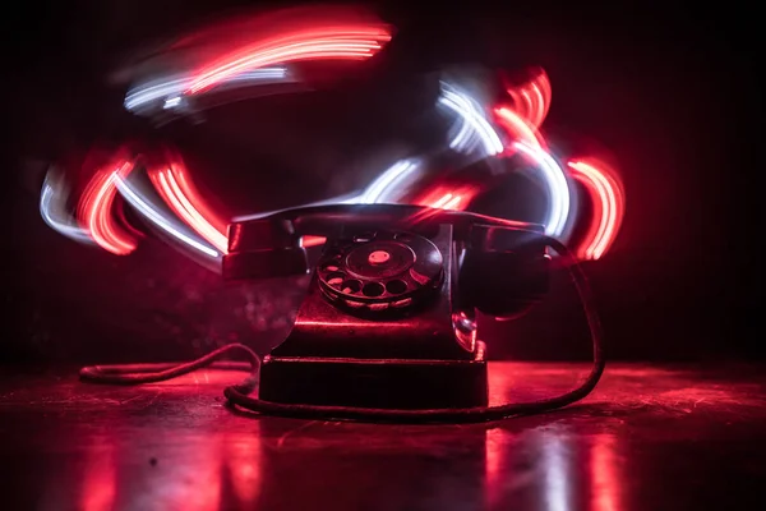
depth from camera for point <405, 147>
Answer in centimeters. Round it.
96 centimeters

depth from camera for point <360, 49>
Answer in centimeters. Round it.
93 centimeters

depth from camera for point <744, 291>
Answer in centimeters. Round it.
97 centimeters

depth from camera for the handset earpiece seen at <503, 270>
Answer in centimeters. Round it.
77 centimeters

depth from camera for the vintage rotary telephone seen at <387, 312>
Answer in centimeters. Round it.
69 centimeters

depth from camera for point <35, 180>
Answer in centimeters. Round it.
95 centimeters

